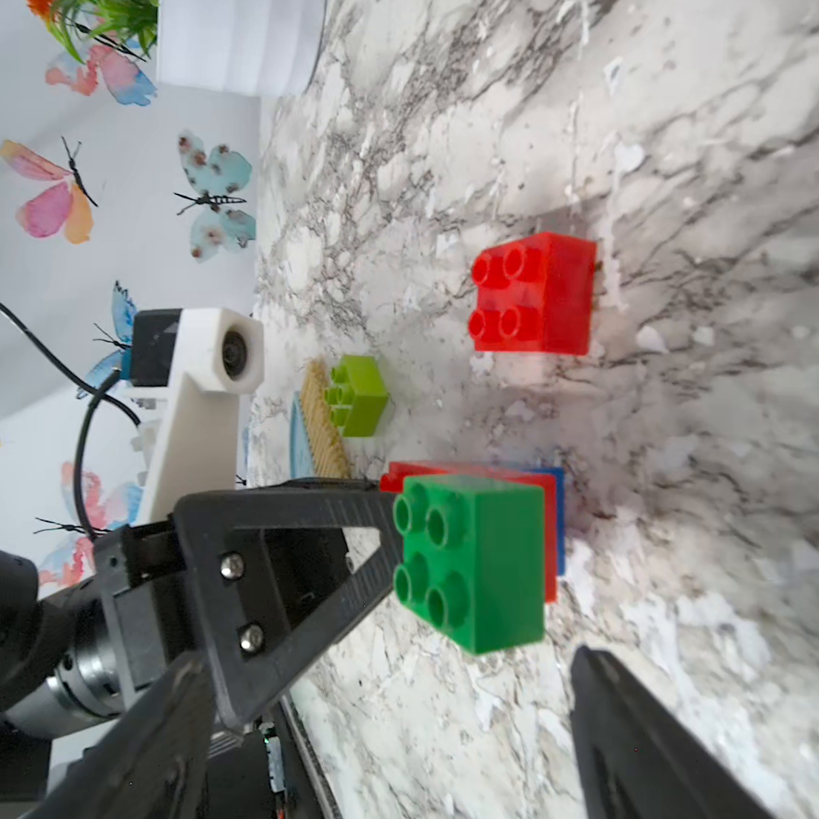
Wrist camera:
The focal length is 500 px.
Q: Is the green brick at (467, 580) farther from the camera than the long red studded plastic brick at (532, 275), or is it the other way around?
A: the long red studded plastic brick
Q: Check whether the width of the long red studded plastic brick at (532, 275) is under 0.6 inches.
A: no
